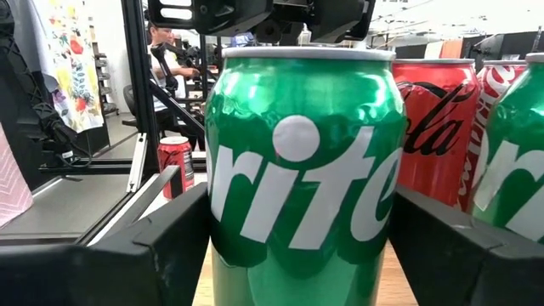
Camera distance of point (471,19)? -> Somewhere near 4163 mm.
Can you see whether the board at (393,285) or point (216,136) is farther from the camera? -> I'd go with the board at (393,285).
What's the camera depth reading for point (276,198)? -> 72 mm or so.
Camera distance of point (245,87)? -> 72 mm.
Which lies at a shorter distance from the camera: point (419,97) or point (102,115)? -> Point (419,97), it seems.
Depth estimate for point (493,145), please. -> 89 mm, roughly.
